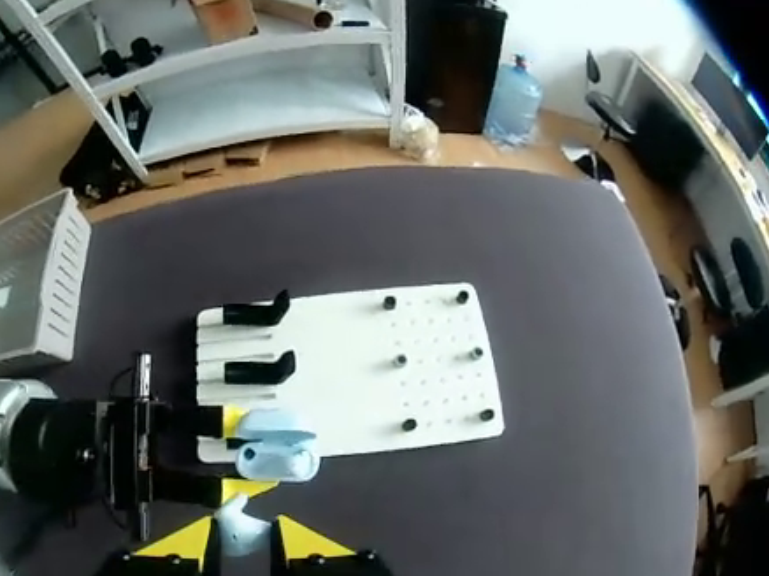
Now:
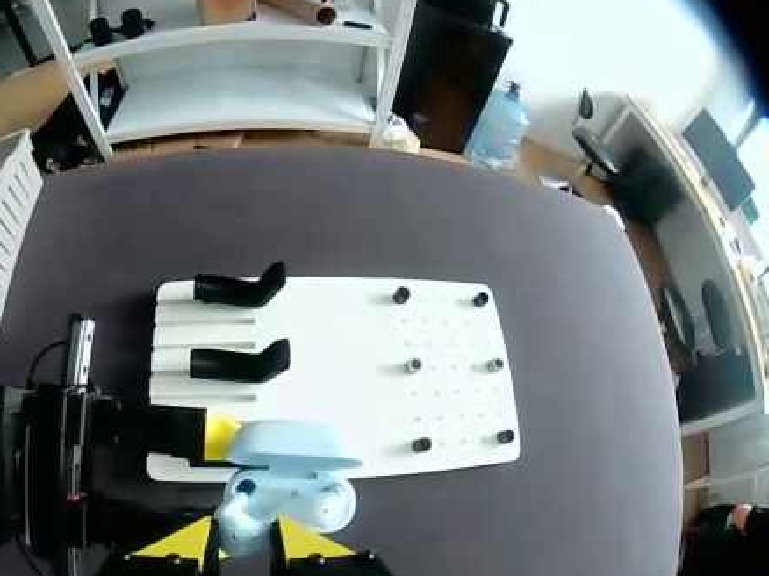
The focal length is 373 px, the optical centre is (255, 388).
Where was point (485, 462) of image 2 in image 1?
[468, 438]
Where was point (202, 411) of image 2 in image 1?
[223, 406]
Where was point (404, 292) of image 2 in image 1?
[391, 300]
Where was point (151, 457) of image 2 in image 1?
[200, 440]
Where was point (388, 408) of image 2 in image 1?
[380, 396]
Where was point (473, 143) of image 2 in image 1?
[490, 122]
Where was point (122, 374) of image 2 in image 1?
[174, 384]
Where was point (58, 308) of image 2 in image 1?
[118, 334]
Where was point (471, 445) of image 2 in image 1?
[455, 423]
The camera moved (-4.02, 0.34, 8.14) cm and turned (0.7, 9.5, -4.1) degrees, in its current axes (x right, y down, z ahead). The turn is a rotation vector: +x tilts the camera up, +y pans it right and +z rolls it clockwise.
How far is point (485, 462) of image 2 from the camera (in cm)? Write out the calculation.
Match in image 1: (468, 438)
Lens distortion: too large to triangulate
Estimated depth ≈ 24.9 cm
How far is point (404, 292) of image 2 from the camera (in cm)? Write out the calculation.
Match in image 1: (391, 300)
Lens distortion: too large to triangulate
Estimated depth ≈ 27.4 cm
